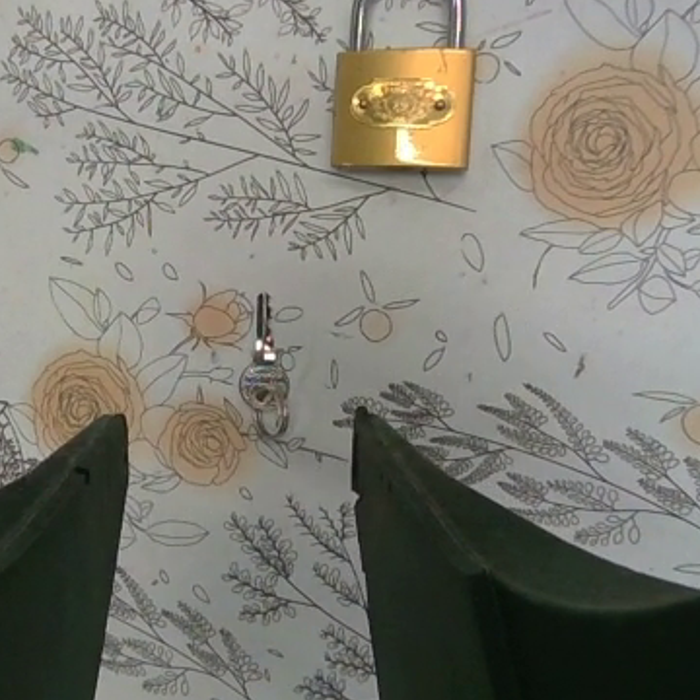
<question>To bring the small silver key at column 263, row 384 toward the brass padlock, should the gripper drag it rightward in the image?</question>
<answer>yes</answer>
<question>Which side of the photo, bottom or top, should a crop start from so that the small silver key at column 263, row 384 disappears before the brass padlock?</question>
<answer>bottom</answer>
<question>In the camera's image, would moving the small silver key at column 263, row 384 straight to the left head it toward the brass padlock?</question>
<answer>no</answer>
